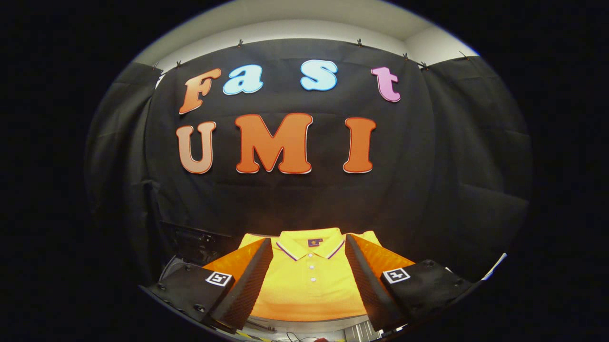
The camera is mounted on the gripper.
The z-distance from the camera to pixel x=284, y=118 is 27.2 inches.
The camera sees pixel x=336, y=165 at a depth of 29.4 inches.
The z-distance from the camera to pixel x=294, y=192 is 30.1 inches.
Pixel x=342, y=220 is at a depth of 31.7 inches.
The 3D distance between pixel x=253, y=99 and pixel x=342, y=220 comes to 35.1 inches.
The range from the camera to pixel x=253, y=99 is 26.1 inches.
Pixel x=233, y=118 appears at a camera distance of 26.5 inches.
